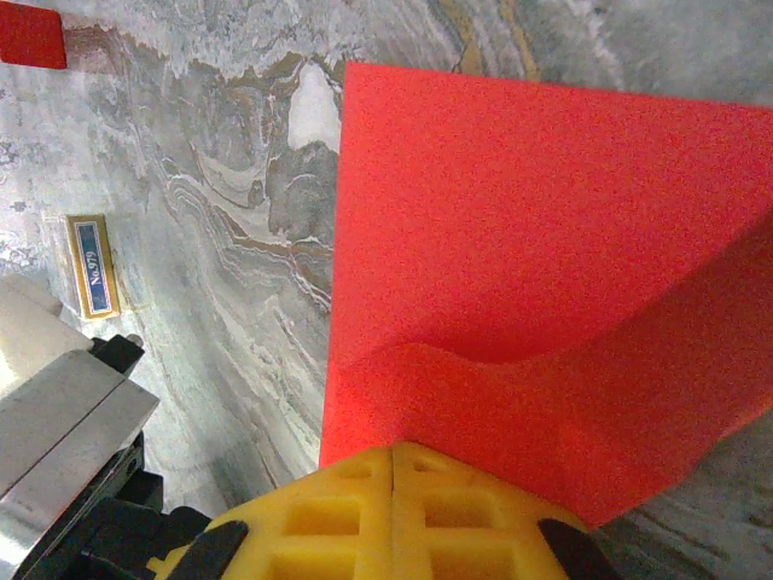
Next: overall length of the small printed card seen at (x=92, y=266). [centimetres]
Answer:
5.9 cm, roughly.
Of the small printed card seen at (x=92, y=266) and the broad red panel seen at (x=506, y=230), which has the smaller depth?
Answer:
The broad red panel is the nearer one.
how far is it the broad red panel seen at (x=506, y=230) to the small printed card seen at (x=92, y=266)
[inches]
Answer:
Estimated: 10.6 in.
